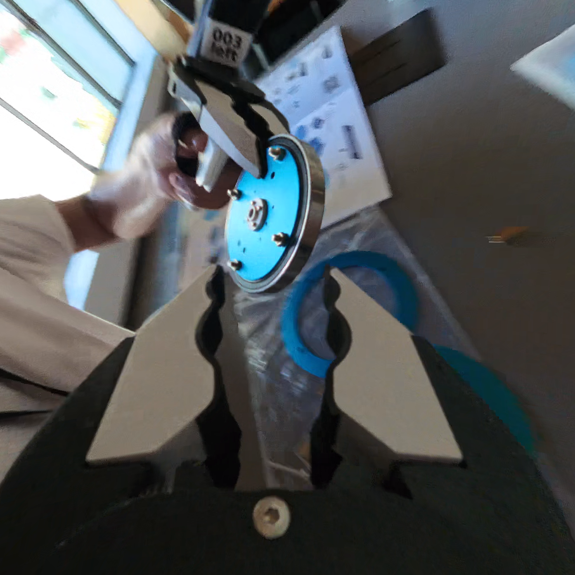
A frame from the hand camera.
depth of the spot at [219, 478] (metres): 0.25
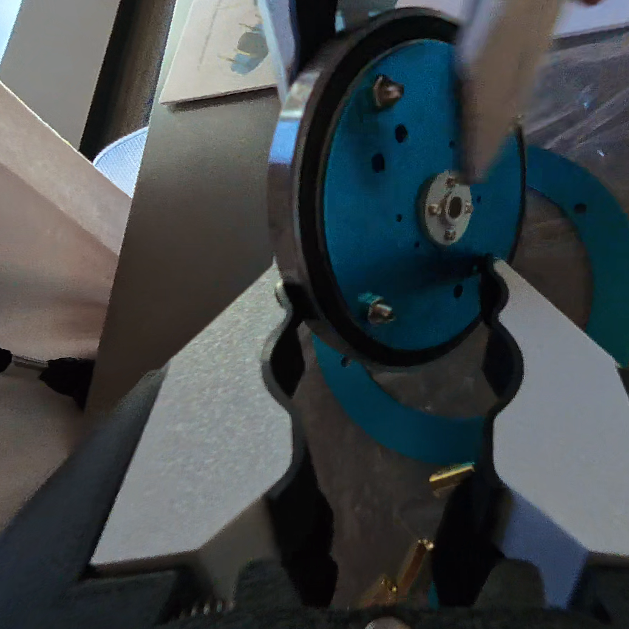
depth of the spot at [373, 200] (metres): 0.11
